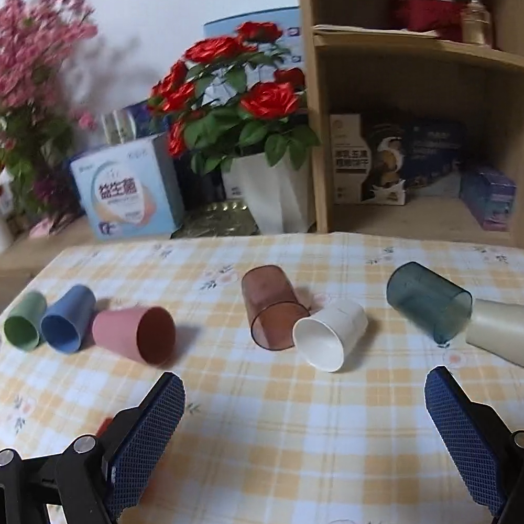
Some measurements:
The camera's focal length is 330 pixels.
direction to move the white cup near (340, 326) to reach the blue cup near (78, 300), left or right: left
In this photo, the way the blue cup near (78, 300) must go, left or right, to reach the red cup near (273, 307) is right.
